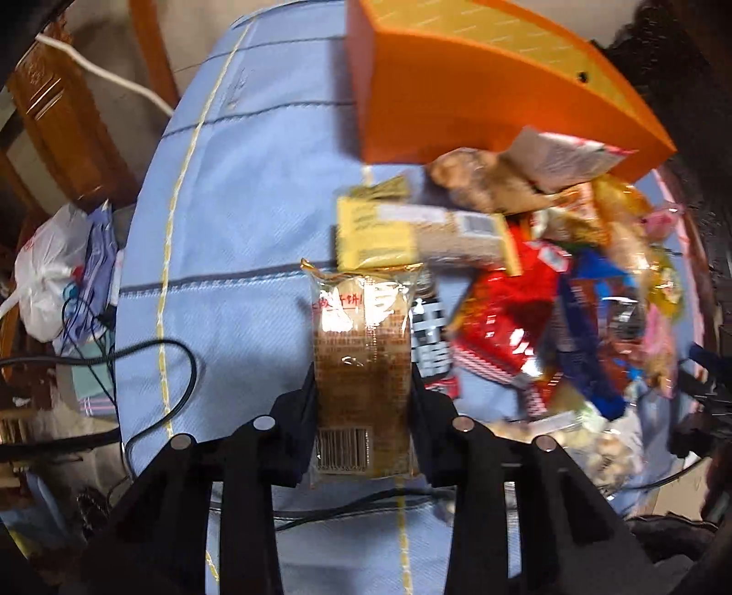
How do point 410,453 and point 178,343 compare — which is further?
point 178,343

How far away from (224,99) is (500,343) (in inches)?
12.75

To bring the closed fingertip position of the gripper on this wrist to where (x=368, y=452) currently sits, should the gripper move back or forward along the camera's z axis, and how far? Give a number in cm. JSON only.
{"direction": "back", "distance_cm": 3.3}

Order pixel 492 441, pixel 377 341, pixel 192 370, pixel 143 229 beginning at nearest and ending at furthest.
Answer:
pixel 492 441 → pixel 377 341 → pixel 192 370 → pixel 143 229

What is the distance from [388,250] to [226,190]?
0.14m

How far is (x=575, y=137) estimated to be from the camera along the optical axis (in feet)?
0.49

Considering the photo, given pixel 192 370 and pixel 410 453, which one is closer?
pixel 410 453

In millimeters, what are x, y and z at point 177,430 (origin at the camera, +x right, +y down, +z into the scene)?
(-118, 82, 135)

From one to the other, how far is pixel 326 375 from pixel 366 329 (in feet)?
0.07

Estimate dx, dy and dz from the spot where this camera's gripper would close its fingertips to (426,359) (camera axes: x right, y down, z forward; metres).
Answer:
(0.034, -0.004, 0.016)

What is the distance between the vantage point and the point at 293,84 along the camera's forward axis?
0.694 ft

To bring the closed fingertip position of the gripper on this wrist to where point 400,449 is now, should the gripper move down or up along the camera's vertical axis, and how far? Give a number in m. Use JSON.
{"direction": "down", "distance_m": 0.023}

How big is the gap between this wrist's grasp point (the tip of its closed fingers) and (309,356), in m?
0.04

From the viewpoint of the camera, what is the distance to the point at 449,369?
14.6cm

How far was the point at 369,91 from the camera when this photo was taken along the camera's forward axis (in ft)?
0.43

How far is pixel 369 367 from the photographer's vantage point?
95 mm

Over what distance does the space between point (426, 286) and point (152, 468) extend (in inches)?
5.89

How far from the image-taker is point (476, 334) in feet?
0.50

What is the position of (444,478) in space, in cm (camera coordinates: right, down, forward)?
(2.2, 4.8, 6.2)

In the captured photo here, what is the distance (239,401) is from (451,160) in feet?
0.66

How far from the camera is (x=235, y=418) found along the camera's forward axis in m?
0.14

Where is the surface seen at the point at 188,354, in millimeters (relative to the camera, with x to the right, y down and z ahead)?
(-108, 33, 147)

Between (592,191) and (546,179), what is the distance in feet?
0.13

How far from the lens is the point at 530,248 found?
160mm

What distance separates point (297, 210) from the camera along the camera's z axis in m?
0.18

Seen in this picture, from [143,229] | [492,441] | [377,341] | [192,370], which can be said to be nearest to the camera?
[492,441]

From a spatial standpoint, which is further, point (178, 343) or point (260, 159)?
point (260, 159)
